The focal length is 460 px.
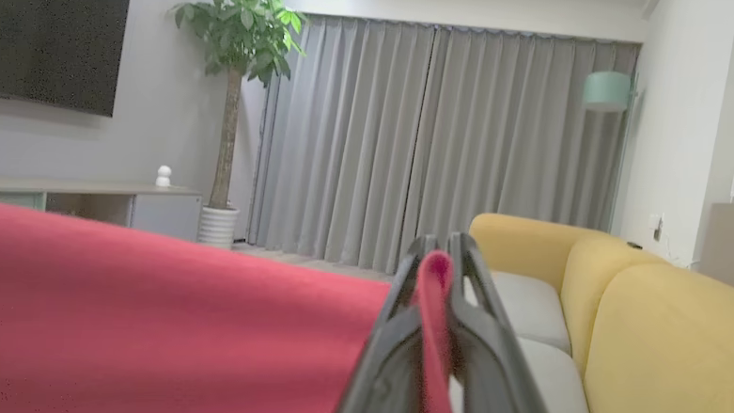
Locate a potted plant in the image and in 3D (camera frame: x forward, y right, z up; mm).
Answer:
[241,53], at (3407, -862, 1068)

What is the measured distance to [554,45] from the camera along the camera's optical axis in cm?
335.0

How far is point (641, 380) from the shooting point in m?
0.748

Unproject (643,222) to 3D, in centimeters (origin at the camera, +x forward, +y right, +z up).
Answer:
(217.2, 139.5, -8.0)

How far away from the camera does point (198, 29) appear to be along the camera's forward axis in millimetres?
3232

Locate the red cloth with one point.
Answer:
(70,344)

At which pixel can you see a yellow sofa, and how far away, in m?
[728,363], 0.510 m

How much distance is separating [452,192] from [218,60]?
1927 millimetres

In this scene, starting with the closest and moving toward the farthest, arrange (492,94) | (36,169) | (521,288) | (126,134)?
(521,288), (36,169), (126,134), (492,94)

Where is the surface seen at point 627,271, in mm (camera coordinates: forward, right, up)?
(1233, 743, -186)

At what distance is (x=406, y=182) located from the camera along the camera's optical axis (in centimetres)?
375.6

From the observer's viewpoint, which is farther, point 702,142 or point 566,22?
point 566,22

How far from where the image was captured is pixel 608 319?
1149 millimetres

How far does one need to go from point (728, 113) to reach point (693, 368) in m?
1.188

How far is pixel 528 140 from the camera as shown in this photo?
3.420 meters

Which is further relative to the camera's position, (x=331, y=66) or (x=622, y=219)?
(x=331, y=66)

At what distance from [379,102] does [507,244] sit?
1762mm

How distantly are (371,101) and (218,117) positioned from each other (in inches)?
45.98

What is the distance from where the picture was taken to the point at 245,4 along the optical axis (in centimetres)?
316.0

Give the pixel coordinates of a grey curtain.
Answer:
(437, 137)

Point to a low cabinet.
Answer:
(99, 198)

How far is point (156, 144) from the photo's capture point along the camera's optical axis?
125.66 inches
